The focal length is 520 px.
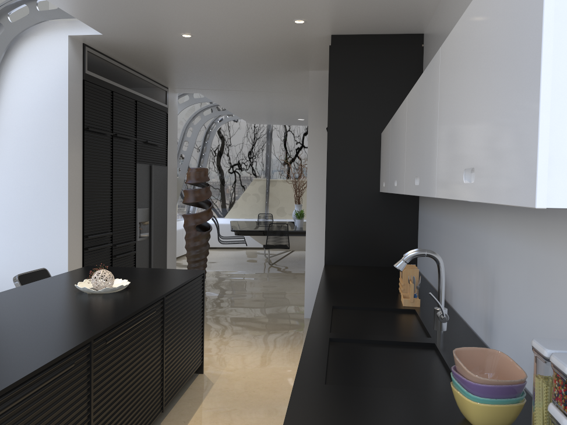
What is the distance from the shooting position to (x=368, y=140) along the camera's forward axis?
4.55 m

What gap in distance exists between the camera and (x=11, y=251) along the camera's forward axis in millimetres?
4924

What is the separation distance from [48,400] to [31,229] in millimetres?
3281

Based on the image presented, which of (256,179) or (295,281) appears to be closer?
(295,281)

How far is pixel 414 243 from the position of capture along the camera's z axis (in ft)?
14.9

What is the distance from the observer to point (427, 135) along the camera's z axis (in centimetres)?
199

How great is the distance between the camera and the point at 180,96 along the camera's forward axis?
364 inches

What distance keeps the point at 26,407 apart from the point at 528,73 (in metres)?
1.92

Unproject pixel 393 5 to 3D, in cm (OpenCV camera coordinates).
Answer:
(81, -153, 380)

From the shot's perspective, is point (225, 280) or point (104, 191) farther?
point (225, 280)

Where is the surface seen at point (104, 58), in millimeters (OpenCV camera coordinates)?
(-1868, -1605, 5381)

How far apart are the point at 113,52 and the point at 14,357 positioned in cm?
403

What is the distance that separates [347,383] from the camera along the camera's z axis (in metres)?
1.88

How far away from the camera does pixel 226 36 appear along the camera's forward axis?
4689 millimetres

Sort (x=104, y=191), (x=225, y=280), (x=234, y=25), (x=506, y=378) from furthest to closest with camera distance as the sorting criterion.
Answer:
(x=225, y=280)
(x=104, y=191)
(x=234, y=25)
(x=506, y=378)

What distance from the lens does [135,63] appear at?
578 centimetres

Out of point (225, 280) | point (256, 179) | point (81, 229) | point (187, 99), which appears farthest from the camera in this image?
point (256, 179)

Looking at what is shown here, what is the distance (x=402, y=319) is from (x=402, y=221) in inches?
72.7

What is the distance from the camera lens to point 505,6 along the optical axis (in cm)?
104

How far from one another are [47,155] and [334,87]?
8.94 feet

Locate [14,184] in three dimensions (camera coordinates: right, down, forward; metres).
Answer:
(-2.53, -0.27, 4.89)

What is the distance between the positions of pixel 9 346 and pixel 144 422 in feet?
3.69

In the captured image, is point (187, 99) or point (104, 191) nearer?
point (104, 191)
